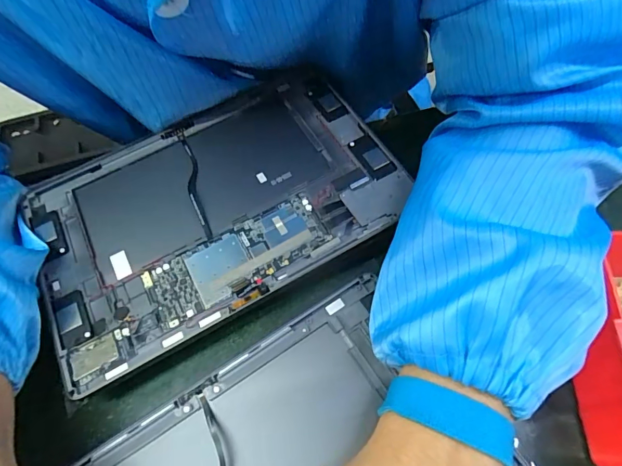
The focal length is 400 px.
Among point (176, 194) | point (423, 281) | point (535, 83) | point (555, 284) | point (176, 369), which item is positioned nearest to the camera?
point (555, 284)

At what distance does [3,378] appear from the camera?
0.222 meters

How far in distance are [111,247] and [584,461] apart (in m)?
0.323

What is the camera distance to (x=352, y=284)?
0.259 metres

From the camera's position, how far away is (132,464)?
0.736 ft

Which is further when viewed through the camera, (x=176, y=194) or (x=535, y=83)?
(x=176, y=194)

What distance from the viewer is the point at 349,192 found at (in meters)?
0.288

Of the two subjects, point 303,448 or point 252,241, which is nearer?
point 303,448

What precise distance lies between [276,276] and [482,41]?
18.5 centimetres

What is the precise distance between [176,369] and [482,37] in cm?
27.7

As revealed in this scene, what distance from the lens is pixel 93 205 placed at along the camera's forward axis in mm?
300

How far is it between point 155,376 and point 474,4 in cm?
29.6

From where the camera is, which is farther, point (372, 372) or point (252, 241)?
point (252, 241)

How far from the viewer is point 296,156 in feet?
1.013

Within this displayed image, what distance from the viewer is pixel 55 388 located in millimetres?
263

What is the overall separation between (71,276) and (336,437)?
0.203 metres

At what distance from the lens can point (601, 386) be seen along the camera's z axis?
8.36 inches

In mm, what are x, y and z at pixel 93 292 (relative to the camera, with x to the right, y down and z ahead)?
(-145, 39, 268)

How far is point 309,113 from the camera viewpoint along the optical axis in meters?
0.326

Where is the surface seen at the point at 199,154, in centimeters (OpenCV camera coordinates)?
(-8.7, -6.2, 31.8)

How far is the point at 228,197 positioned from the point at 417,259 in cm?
15.1

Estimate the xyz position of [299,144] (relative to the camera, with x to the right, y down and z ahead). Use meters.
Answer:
(-0.009, -0.068, 0.313)

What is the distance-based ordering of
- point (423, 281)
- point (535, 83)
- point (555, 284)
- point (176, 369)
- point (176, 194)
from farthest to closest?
point (176, 194), point (176, 369), point (535, 83), point (423, 281), point (555, 284)
